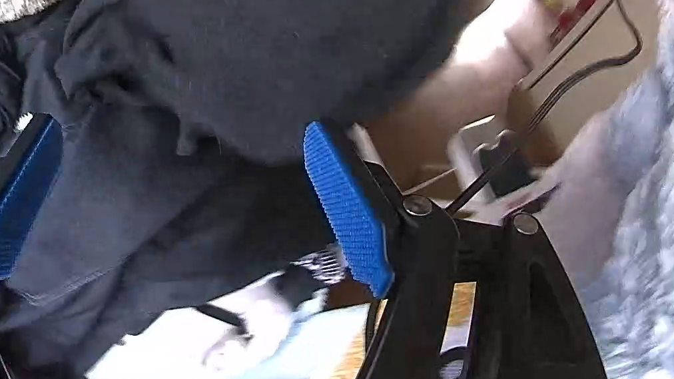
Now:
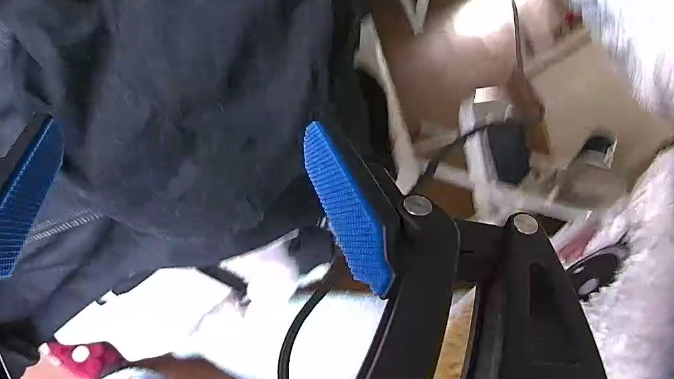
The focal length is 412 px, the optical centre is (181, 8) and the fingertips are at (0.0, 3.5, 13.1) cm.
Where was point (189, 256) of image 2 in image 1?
[185, 298]
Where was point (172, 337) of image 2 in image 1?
[186, 373]
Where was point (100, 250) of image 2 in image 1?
[116, 297]
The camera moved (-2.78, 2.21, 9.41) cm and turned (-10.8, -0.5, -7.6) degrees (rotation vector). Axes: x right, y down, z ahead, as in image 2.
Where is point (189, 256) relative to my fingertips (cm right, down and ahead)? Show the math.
In image 1: (185, 298)
Lens distortion: too large to triangulate
Depth ≈ 22.2 cm
Right of the camera ≈ 0.5 cm
Down from the camera ≈ 15.3 cm
Offset = (right, down, depth) - fingertips = (0.5, 15.3, 22.2) - (0.0, 3.5, 13.1) = (0.5, 11.8, 9.1) cm
Between the fingers? no
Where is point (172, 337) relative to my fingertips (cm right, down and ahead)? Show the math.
In image 1: (186, 373)
Lens distortion: too large to triangulate
Depth ≈ 25.1 cm
Right of the camera ≈ -0.7 cm
Down from the camera ≈ 26.2 cm
Offset = (right, down, depth) - fingertips = (-0.7, 26.2, 25.1) - (0.0, 3.5, 13.1) = (-0.7, 22.7, 12.0) cm
Between the fingers? no
